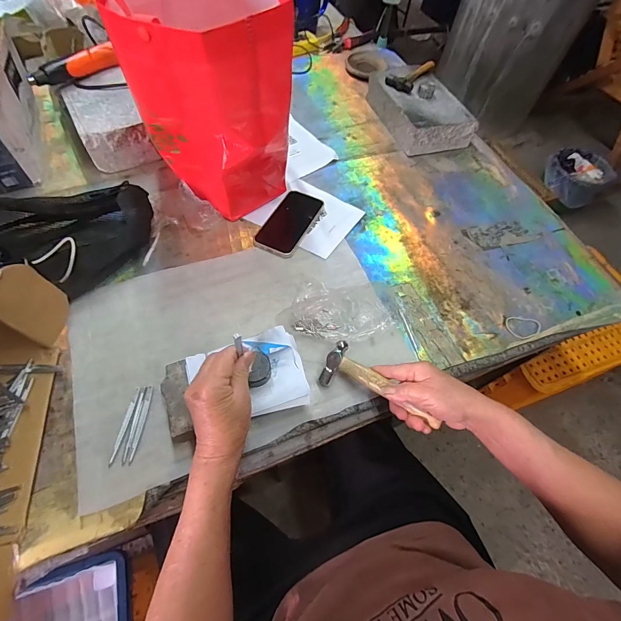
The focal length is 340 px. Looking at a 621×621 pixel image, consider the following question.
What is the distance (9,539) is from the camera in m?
0.337

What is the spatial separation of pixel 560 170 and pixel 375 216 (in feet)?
3.722

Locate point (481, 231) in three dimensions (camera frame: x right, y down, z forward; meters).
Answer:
(0.313, -0.145, 0.615)

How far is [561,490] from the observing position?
0.314 meters

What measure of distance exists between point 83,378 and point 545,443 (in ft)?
1.758

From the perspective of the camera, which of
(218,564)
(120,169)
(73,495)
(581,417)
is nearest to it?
(218,564)

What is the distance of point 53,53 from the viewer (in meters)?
0.712

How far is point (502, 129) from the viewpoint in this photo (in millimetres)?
1510

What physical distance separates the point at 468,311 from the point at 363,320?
171 millimetres

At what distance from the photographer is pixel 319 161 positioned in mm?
677

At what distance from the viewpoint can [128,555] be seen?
0.495 metres

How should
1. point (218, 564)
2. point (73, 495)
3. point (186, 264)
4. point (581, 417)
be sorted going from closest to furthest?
point (218, 564)
point (73, 495)
point (186, 264)
point (581, 417)

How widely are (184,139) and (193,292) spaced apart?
22.9 cm

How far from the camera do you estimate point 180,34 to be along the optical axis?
0.346 m

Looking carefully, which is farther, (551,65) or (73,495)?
(551,65)

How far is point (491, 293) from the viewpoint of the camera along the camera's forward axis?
0.544 meters

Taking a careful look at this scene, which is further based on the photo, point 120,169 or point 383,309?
point 120,169

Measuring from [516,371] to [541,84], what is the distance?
1.296 m

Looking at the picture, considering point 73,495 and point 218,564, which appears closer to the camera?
point 218,564

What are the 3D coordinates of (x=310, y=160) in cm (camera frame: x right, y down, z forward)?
(0.0, -30.4, 67.6)

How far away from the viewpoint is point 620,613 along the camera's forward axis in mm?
203

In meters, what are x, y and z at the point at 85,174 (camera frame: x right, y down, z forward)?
(-0.411, -0.248, 0.612)

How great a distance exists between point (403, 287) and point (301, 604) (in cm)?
42.8
